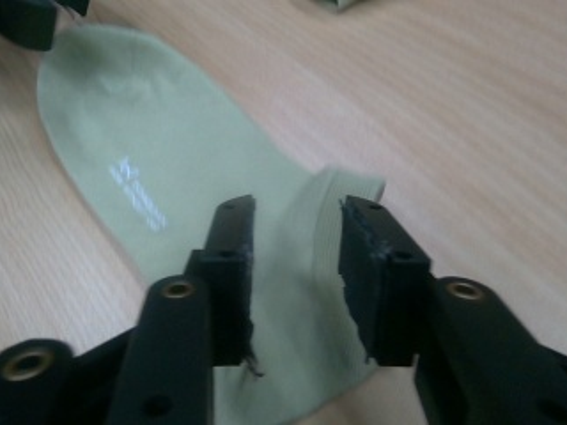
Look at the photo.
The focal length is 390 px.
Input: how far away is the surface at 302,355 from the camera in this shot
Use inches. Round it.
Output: 5 inches
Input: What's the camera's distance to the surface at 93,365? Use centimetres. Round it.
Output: 6 centimetres
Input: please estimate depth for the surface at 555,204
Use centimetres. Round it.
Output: 15 centimetres
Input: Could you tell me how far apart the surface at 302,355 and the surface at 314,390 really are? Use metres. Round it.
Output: 0.01 metres
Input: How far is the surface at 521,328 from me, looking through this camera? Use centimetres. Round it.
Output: 6 centimetres
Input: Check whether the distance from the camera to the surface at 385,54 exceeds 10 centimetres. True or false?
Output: True
